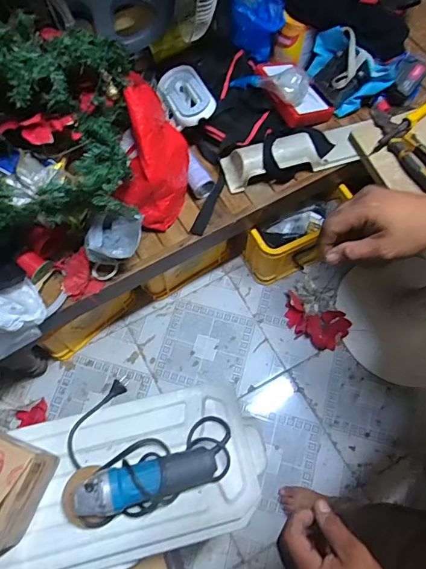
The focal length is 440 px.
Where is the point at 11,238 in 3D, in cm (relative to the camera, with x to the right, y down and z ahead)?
(-47.7, -10.8, 103.0)

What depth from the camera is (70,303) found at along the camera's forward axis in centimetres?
115.2

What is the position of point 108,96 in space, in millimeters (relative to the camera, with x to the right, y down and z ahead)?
(-251, -452, 1051)

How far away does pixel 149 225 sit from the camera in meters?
1.17

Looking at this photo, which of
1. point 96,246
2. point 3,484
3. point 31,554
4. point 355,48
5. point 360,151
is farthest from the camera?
point 355,48

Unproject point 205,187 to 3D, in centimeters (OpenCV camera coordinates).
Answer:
(-2.1, -27.5, 123.5)

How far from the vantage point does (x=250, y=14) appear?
124.0cm

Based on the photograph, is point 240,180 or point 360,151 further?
point 240,180

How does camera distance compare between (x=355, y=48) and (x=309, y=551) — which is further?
(x=355, y=48)

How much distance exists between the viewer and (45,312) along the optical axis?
1.06 m

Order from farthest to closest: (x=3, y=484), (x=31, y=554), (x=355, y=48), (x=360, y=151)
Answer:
(x=355, y=48), (x=360, y=151), (x=31, y=554), (x=3, y=484)

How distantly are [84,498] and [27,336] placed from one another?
457mm

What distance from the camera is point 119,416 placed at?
34.12 inches

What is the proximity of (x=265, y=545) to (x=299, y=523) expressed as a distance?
92.0cm

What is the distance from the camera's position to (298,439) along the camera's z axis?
1.36 meters

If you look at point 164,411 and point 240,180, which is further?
point 240,180

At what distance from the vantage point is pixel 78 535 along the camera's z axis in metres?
0.79

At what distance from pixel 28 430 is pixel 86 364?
0.60 meters

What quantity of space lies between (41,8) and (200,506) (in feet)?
3.62

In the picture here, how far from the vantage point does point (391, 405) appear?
1.38m

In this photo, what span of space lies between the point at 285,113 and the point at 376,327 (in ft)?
2.44

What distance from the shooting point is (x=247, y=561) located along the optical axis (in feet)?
4.01

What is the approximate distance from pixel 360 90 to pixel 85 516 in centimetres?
131.3
